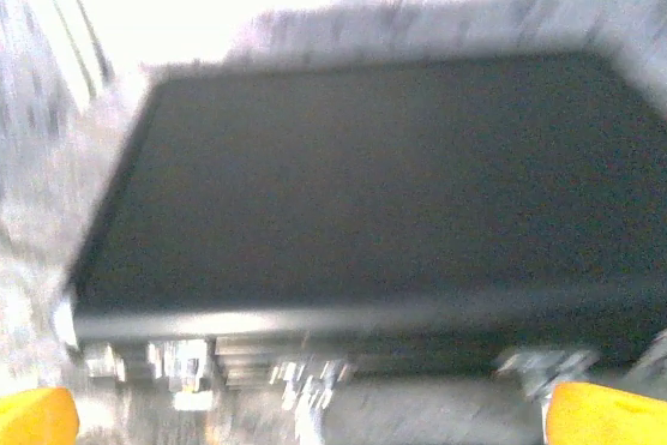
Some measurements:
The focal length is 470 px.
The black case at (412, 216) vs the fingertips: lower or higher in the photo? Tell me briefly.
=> The black case at (412, 216) is higher in the photo.
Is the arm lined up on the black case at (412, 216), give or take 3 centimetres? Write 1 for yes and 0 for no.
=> 0
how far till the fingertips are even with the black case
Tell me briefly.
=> Something like 11.5 centimetres.
